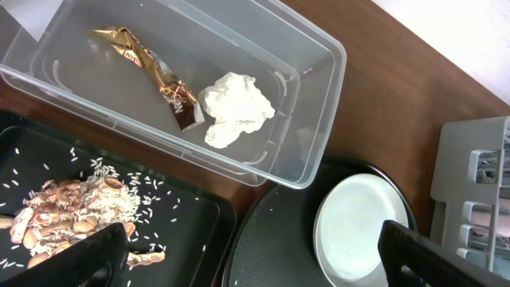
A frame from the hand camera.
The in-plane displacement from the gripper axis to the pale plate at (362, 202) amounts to 17.7 cm right and 20.3 cm down.
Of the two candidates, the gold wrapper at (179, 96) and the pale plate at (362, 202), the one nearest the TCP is the gold wrapper.
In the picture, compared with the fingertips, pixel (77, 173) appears higher.
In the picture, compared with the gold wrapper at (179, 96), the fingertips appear lower.
